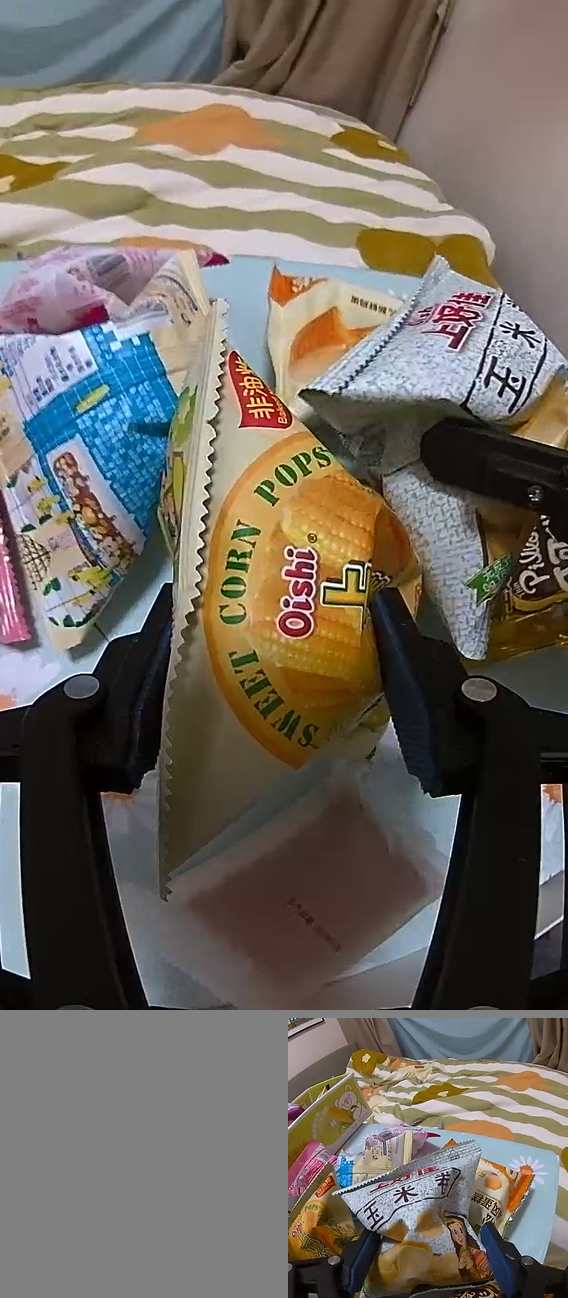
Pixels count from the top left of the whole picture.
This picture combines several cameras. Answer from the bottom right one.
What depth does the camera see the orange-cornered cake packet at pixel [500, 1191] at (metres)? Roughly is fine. about 0.14 m
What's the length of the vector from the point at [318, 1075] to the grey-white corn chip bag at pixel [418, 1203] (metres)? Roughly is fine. about 1.64 m
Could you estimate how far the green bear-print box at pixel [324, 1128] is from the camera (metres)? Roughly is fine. about 0.30 m
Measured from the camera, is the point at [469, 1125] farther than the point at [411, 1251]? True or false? true
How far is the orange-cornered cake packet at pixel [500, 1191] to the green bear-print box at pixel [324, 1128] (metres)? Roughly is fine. about 0.32 m
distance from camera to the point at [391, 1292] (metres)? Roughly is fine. about 0.09 m
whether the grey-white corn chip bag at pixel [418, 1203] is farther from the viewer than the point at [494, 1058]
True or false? false
